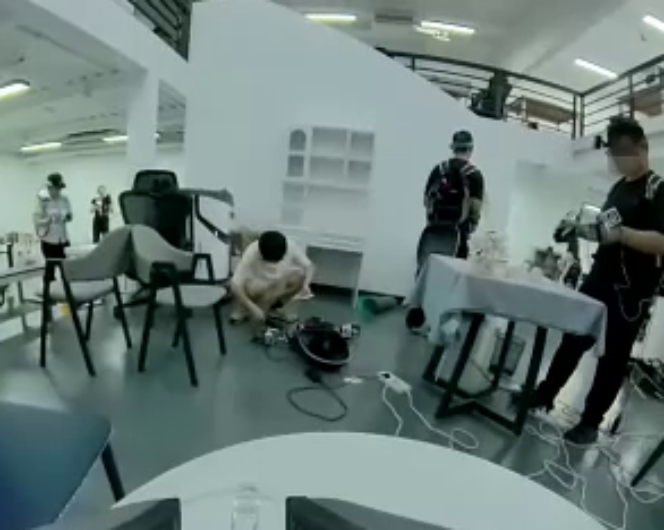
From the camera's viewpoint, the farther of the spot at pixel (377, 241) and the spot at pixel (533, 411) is the spot at pixel (377, 241).
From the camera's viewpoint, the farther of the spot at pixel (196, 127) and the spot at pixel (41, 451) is the spot at pixel (196, 127).
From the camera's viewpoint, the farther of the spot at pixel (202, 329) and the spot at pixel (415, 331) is the spot at pixel (415, 331).
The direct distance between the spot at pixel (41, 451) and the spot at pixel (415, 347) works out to 2.97 m.
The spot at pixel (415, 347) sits 3.09 m from the camera.
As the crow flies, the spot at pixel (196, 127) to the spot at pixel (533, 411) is 5.01 m.
